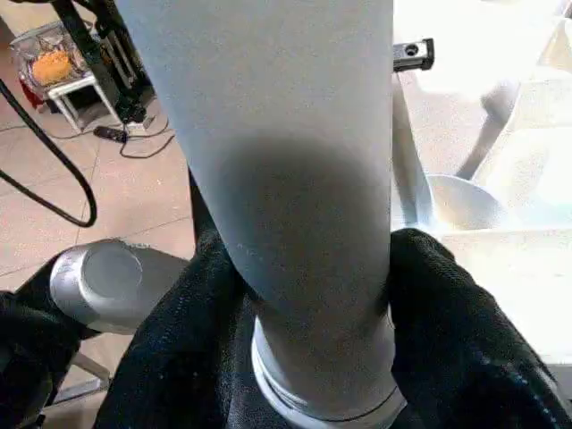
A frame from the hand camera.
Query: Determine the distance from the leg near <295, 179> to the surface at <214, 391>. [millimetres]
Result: 43 millimetres
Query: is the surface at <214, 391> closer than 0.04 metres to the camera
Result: No
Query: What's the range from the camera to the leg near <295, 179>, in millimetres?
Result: That's 60 millimetres.
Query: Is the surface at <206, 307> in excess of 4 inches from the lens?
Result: No
